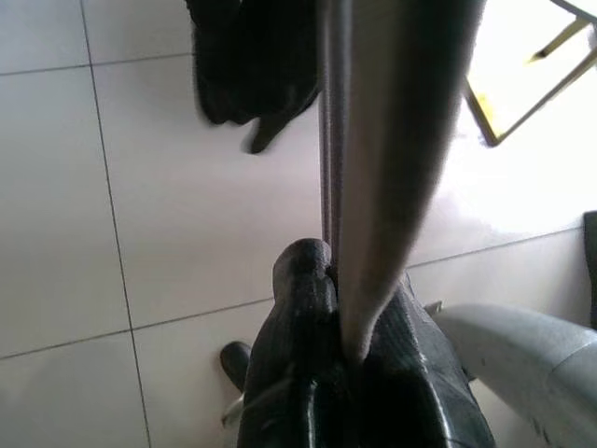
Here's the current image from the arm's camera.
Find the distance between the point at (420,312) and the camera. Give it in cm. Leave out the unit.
7.1
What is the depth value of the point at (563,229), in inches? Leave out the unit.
37.6
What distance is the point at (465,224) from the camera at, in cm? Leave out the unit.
91.3
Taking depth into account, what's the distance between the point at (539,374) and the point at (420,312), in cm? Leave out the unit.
36.0
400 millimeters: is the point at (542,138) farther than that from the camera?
Yes.
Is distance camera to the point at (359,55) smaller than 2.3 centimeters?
No.
